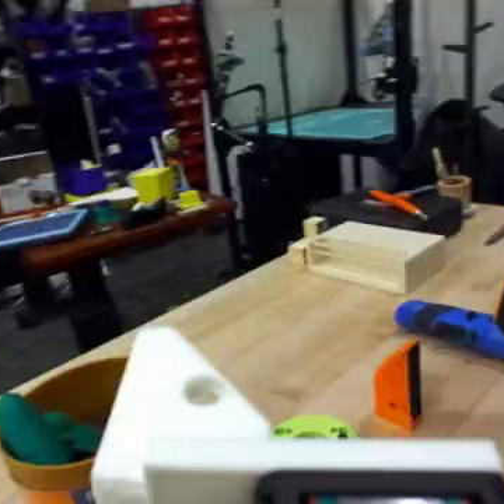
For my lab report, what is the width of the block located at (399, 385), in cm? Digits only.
4.3

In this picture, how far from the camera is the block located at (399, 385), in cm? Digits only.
45.8

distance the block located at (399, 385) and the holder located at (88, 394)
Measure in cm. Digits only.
28.2

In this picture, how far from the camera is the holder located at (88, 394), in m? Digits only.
0.466

